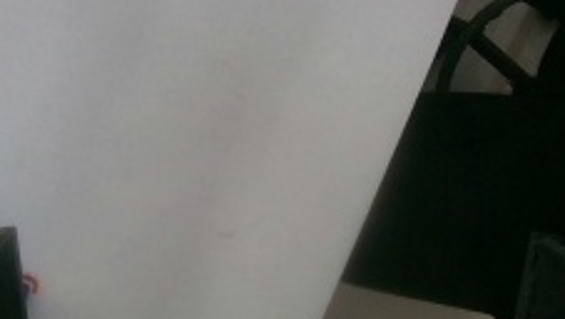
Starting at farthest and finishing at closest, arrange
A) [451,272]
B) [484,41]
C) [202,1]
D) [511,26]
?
[511,26]
[484,41]
[451,272]
[202,1]

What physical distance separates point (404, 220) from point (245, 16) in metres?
0.211

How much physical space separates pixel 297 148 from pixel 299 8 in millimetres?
63

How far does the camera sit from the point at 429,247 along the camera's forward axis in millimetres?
399

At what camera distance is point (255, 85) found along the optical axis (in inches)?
10.03

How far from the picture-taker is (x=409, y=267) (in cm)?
40.6

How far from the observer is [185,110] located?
0.252 m

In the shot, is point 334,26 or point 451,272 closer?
point 334,26

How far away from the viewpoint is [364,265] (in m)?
0.413

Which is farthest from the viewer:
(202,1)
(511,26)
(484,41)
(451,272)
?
(511,26)

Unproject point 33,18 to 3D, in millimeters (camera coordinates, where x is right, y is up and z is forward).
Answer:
(-113, 64, 240)

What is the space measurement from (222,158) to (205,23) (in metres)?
0.062

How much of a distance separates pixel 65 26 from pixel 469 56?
69.0cm

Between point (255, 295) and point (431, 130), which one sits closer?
point (255, 295)

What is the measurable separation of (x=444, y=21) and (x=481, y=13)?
54.4cm

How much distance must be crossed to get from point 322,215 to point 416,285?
0.179 meters

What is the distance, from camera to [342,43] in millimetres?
257

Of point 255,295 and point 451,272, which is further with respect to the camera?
point 451,272

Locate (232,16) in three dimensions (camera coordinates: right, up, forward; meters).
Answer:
(-0.023, 0.064, 0.250)

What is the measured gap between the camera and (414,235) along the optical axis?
40.0 centimetres

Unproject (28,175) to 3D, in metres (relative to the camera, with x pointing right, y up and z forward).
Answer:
(-0.122, -0.007, 0.247)

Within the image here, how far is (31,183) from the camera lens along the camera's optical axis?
0.248 meters

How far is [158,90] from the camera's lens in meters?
0.250
